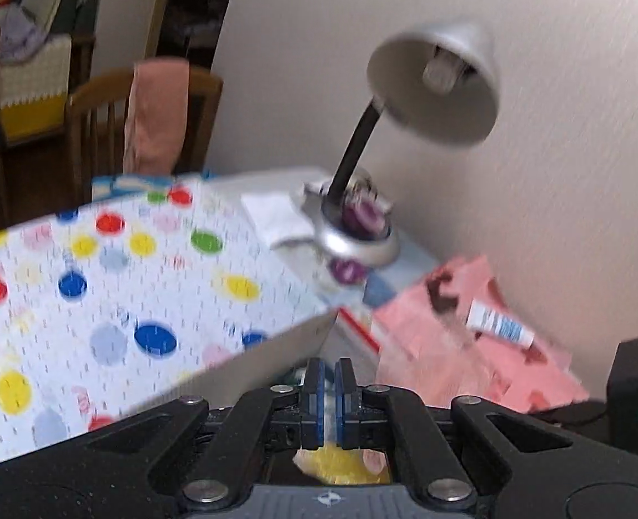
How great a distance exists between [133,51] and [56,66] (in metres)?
0.469

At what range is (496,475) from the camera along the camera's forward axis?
0.066 meters

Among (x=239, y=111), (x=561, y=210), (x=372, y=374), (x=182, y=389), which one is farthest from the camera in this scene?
(x=239, y=111)

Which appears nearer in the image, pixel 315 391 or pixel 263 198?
pixel 315 391

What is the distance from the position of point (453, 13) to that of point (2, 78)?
1634 millimetres

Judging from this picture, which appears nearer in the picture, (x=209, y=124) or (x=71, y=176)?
(x=71, y=176)

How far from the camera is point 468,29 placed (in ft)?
1.189

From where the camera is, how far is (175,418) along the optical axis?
86 mm

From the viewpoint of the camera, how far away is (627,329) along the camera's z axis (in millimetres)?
561

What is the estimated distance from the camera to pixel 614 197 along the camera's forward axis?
525 mm

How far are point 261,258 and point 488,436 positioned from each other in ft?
1.735

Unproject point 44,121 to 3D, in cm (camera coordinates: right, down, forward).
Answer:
(-123.4, -62.3, 149.3)

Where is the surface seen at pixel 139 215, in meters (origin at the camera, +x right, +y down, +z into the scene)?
(-0.262, -0.064, 0.566)

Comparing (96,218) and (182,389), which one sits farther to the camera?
(96,218)

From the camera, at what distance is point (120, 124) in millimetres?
945

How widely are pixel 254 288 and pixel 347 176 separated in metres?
0.247

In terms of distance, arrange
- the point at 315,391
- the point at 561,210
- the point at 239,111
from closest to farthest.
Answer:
the point at 315,391 → the point at 561,210 → the point at 239,111

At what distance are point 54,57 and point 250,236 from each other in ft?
4.881

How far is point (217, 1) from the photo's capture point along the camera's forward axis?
288.1 centimetres

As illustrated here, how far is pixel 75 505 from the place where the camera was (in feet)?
0.157

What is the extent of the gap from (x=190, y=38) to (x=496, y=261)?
2999 mm

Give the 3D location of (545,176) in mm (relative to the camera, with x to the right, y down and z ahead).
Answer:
(367, -136, 596)

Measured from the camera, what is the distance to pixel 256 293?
53.7 cm
